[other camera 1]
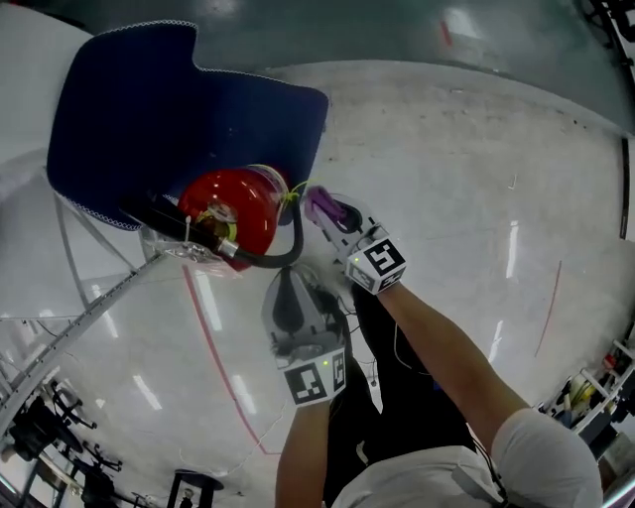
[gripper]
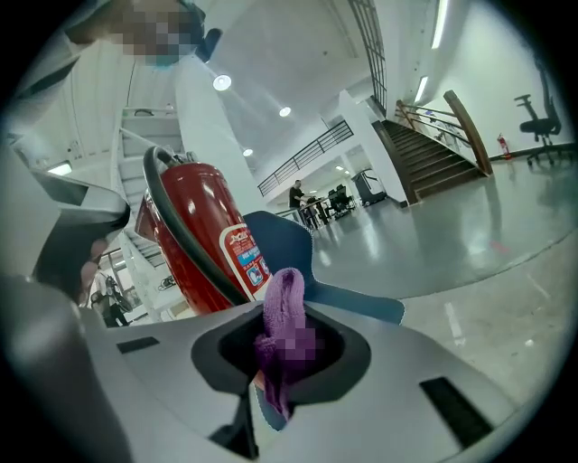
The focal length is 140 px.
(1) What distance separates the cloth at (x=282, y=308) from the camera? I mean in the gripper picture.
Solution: 8.5 cm from the camera.
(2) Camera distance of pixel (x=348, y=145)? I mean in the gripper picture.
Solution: Pixel (x=348, y=145) sits about 459.3 cm away.
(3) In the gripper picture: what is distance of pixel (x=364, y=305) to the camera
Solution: 31.4 cm.
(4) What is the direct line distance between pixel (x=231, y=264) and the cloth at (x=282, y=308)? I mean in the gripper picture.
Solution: Straight line: 7.9 cm.
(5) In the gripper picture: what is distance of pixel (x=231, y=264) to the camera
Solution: That's 13.8 cm.
